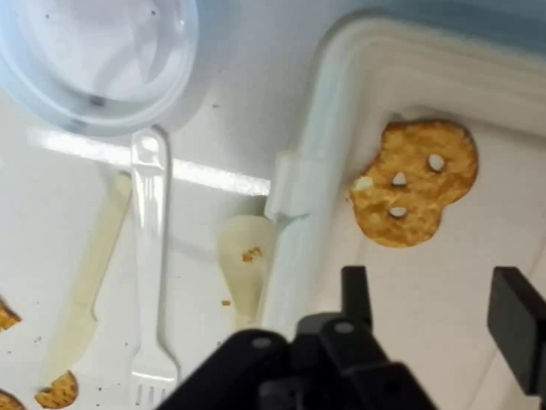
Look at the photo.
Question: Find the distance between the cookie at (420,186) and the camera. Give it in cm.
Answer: 23.3 centimeters

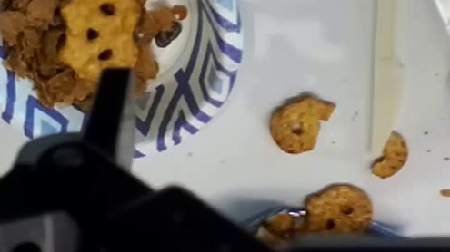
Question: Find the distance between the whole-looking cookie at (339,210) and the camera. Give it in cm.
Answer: 42.4 centimeters

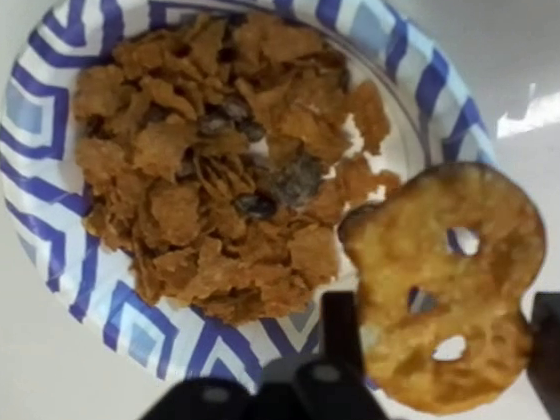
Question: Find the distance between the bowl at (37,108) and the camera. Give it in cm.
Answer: 21.0 centimeters

